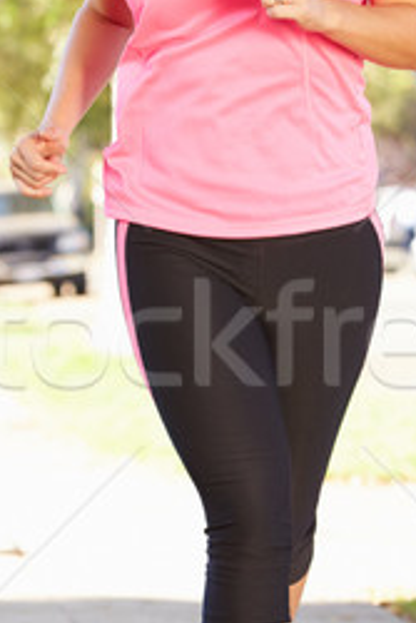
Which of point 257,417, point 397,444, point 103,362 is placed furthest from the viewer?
point 103,362

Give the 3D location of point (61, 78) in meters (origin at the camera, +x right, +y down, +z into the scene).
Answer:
(-0.26, -0.41, 4.01)

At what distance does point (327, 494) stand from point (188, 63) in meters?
5.75

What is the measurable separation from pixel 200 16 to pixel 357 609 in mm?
3406

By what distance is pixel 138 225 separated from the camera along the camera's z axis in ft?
11.9

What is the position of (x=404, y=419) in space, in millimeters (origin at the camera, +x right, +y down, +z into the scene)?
(1060, 584, 12187)

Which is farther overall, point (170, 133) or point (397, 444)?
point (397, 444)

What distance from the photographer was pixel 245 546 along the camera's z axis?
11.5 ft

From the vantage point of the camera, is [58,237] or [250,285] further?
[58,237]

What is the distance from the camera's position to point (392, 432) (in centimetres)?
1146

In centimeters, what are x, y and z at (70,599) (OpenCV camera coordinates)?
(-41, 87, 681)

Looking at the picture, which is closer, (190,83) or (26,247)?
(190,83)

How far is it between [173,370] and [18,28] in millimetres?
30803

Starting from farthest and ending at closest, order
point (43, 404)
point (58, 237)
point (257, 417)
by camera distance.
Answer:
point (58, 237) → point (43, 404) → point (257, 417)

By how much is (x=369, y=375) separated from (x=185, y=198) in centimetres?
1241

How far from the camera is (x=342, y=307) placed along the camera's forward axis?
369cm

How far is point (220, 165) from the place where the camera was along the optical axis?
3.56 meters

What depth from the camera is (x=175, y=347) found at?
3554 mm

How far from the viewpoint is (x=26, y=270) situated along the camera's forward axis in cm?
3623

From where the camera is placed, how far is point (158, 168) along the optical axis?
142 inches

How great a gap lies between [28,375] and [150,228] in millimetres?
12750

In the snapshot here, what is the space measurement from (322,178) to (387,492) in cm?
578

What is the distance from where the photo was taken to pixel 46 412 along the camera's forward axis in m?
13.2
